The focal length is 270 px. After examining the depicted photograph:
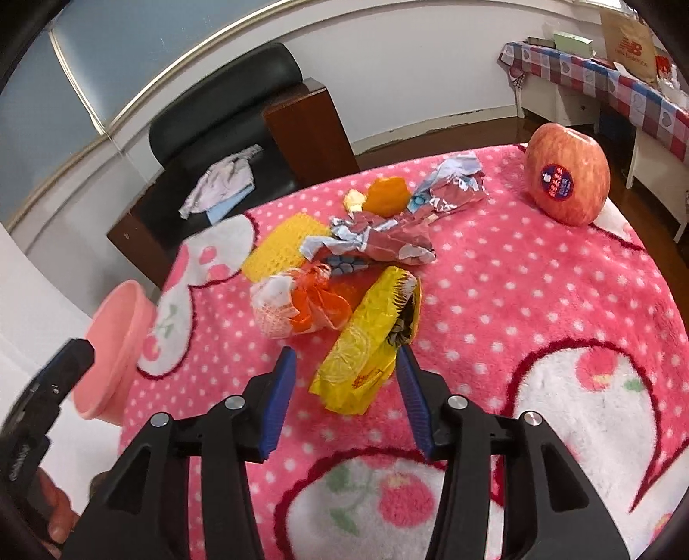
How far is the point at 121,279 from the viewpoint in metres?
1.00

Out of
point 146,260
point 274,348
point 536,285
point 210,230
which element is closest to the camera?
point 536,285

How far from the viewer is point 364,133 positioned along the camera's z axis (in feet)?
4.36

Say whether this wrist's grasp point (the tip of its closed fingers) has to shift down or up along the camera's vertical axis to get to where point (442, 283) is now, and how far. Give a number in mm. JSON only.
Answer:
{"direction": "up", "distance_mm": 37}

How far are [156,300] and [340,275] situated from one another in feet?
4.88

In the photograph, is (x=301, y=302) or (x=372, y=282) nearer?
(x=301, y=302)

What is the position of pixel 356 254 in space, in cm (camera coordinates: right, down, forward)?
(0.7, -1.9, 17.0)

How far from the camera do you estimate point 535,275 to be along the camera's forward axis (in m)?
0.15

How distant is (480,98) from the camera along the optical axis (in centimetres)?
115.9

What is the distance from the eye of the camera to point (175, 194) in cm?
89.6

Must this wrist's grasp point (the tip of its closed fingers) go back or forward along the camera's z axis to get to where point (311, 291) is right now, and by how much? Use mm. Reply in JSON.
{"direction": "forward", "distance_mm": 19}

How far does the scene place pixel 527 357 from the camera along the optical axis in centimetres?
12.1

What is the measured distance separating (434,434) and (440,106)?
1.65 m

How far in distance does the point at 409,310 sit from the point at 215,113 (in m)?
1.26

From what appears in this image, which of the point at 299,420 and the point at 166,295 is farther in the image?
the point at 166,295

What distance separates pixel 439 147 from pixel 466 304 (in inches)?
52.71

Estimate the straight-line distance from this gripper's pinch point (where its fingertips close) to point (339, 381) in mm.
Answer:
16

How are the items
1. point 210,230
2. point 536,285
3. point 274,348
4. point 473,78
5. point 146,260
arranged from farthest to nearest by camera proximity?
point 473,78
point 146,260
point 210,230
point 274,348
point 536,285

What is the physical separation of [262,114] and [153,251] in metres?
0.62

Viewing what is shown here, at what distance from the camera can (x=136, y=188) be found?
3.798 feet

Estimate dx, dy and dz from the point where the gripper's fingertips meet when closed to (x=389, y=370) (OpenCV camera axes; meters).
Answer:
(0.022, 0.010, 0.006)

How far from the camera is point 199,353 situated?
211 mm

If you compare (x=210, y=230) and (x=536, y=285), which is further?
(x=210, y=230)

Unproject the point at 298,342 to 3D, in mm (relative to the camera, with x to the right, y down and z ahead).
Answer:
(-33, 41, 183)

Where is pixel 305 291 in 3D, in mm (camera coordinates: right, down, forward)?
(-22, 4, 146)

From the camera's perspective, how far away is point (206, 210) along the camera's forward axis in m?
0.77

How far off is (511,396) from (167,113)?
153.4 cm
